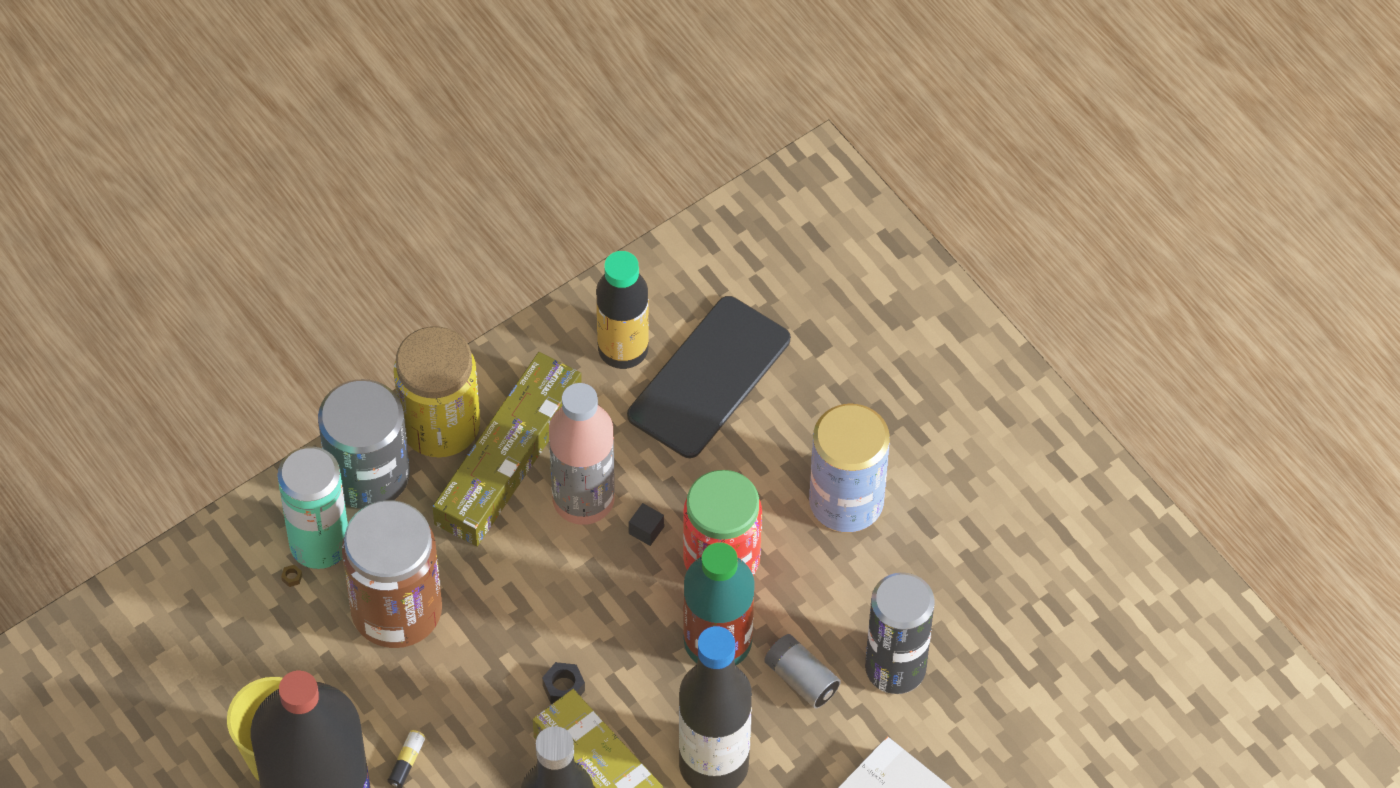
> Taking depth into account, what's the distance between the box @ (504, 451) and the can @ (899, 633)? Answer in meters. Return JSON.
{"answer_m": 0.41}
> Estimate the distance from the camera to the can @ (899, 633). Answer in meters. Return JSON.
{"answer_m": 3.48}
> How long would a straight line from the bottle @ (581, 457) to point (710, 665) be? Answer in meters. Return JSON.
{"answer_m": 0.28}
> Calculate the distance from point (621, 772) to point (772, 341). Answer in meters. Return JSON.
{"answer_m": 0.46}
> Give me the depth of the box @ (504, 451). Answer in meters. Return JSON.
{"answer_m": 3.66}
> Looking at this photo, what's the depth of the bottle @ (581, 457)? Answer in meters. Return JSON.
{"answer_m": 3.56}
> Can you tell me which is farther away, point (710, 665) or point (1359, 56)? Return JSON.
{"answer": "point (1359, 56)"}
> what's the real distance point (610, 268) to point (1359, 56)
Answer in meters. Return JSON.
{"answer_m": 1.67}
